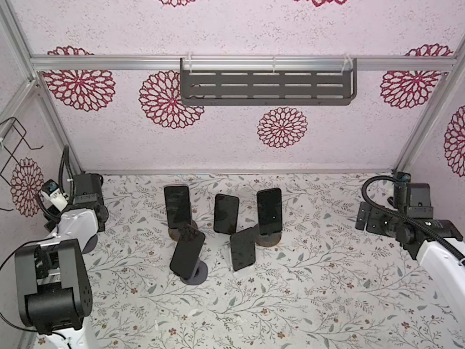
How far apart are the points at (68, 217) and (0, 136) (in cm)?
31.9
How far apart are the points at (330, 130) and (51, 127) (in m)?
0.924
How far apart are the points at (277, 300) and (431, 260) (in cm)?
45.4
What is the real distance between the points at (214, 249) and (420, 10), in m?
0.843
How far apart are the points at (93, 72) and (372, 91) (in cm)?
84.2
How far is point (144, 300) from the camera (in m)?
0.930
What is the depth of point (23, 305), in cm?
51.1
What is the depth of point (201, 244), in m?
0.897
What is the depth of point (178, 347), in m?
0.850
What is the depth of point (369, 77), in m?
1.007
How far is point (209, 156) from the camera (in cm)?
123.3
